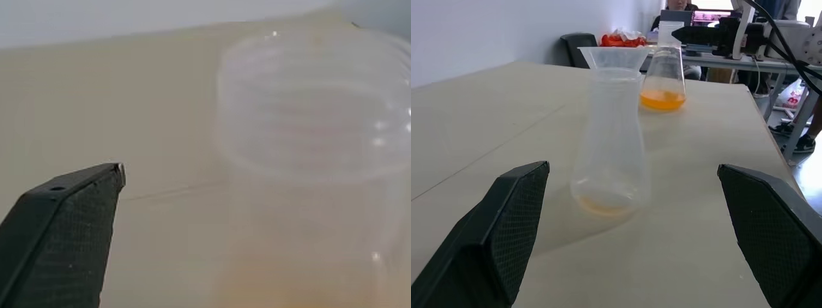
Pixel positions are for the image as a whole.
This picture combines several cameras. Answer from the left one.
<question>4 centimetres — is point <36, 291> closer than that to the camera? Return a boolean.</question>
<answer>False</answer>
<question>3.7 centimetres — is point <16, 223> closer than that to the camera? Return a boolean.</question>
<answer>False</answer>
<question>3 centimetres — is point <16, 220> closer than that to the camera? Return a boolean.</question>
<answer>False</answer>
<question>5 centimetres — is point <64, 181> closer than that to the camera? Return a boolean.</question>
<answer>False</answer>
